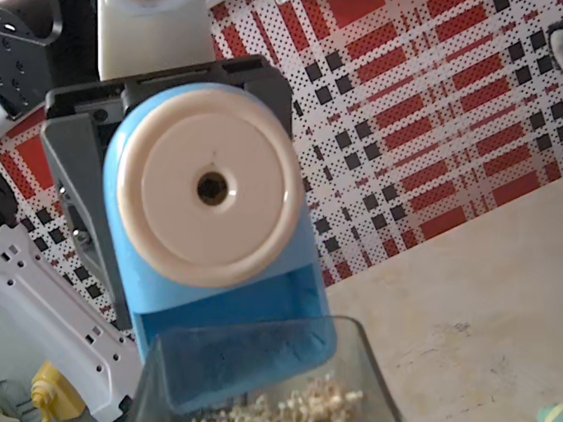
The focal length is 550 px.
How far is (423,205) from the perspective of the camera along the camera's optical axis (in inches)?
33.29

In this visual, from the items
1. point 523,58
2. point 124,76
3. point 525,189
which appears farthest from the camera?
point 525,189

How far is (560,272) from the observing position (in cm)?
63.6

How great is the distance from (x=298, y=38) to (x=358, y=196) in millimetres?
236

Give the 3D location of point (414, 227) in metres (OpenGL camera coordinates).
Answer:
(0.201, -0.022, -0.859)

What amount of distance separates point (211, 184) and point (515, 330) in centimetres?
53.4

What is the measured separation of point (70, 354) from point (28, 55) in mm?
303

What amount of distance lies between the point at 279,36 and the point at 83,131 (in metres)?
0.567

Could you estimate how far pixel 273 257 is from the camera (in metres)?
0.148

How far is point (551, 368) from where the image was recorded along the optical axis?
1.774 feet

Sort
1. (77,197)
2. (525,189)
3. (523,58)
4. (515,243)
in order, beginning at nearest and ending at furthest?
(77,197) < (515,243) < (523,58) < (525,189)

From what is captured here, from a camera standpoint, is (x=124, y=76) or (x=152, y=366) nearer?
(x=152, y=366)

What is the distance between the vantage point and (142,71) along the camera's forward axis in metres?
0.239

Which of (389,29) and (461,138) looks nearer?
(389,29)

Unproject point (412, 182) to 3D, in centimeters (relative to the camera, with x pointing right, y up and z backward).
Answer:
(19.3, 4.1, -83.0)

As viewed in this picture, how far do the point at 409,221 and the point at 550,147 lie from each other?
223 millimetres

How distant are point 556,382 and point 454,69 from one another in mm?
409

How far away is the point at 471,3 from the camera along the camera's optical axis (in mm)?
737

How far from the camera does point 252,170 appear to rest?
5.78 inches

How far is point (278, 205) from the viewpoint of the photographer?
0.148 m

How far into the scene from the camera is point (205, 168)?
0.474 ft

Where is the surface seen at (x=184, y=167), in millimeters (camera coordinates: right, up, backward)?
(-25, 11, -142)
